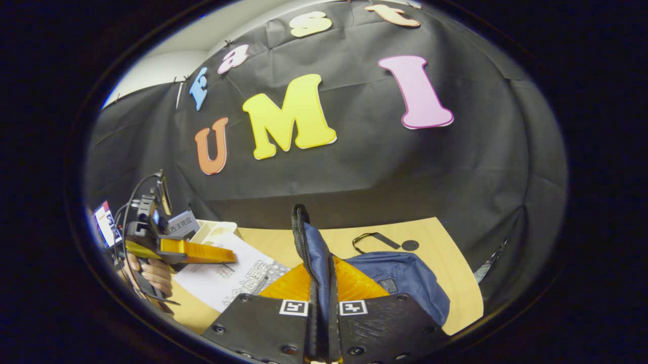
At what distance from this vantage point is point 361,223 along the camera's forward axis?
1.898 ft

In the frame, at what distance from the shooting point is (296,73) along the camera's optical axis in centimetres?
46.2

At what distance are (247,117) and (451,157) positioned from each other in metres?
0.780

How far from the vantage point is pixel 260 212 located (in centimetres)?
67.6

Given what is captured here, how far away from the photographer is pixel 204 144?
27.11 inches

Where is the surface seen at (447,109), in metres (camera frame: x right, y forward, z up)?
(0.361, 0.320, 0.256)

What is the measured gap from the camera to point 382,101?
0.399 metres

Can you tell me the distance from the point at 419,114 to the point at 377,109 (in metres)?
0.129

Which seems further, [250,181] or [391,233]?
[250,181]

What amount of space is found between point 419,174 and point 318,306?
1.619ft

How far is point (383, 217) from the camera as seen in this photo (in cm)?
54.9

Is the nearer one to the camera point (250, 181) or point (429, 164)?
point (429, 164)

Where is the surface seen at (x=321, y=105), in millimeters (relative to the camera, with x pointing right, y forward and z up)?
(-11, 475, 300)

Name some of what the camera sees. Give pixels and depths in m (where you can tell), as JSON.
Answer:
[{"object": "schoolbag", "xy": [400, 278]}, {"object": "wooden table", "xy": [445, 263], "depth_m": 0.296}]

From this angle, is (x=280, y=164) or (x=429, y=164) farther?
(x=280, y=164)

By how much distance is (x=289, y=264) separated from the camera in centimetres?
44.5

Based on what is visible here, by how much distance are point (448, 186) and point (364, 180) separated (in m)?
0.297

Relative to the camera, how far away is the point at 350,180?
0.514 m
